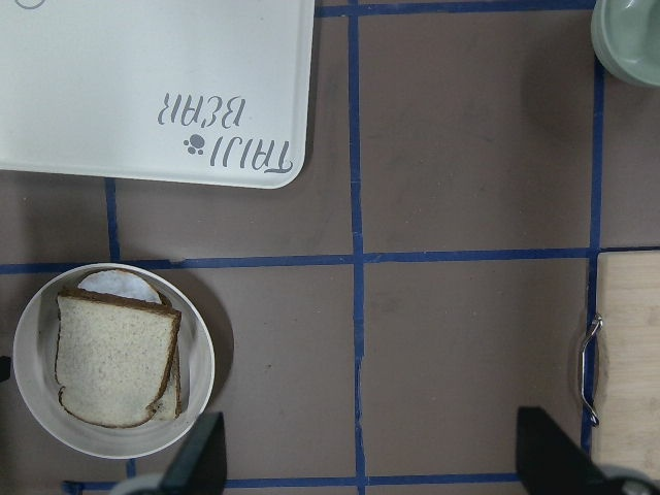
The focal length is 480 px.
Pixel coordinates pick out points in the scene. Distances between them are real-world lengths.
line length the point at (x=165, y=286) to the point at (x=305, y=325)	145 millimeters
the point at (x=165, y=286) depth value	473 millimeters
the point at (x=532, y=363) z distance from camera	495 millimeters
